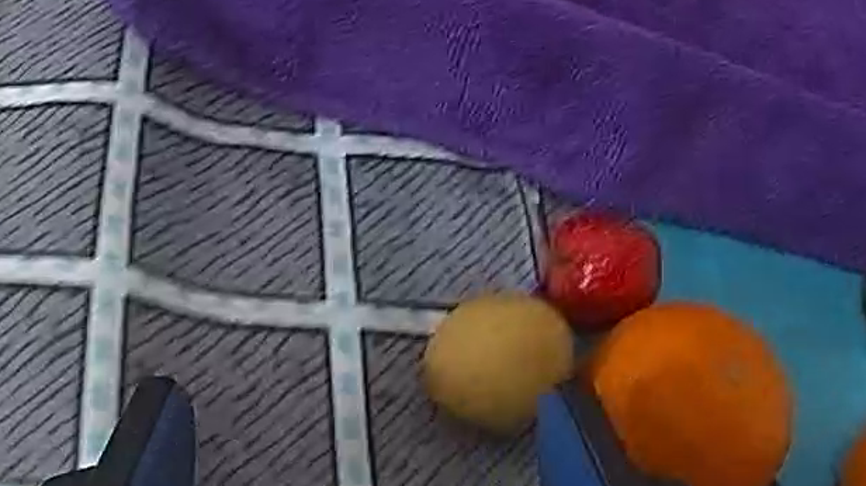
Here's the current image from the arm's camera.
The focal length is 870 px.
the red fruit grip opening: 2cm
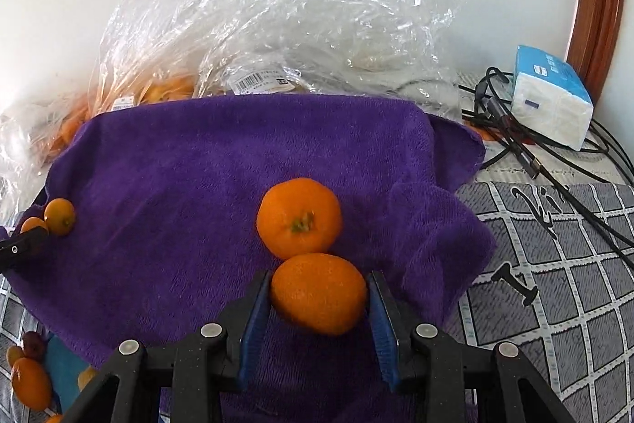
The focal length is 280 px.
the bigger orange grip opening: 4cm
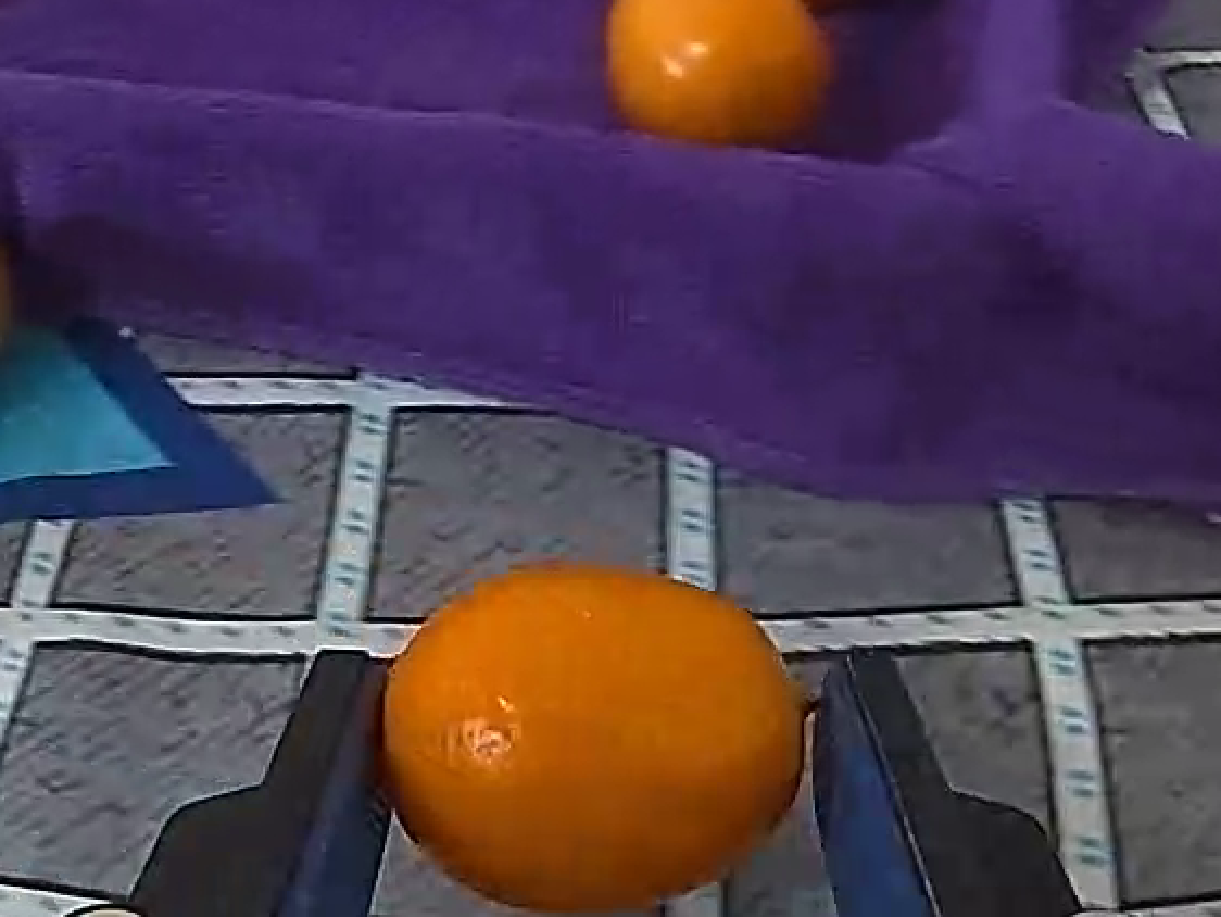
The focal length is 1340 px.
the mandarin grip opening: 4cm
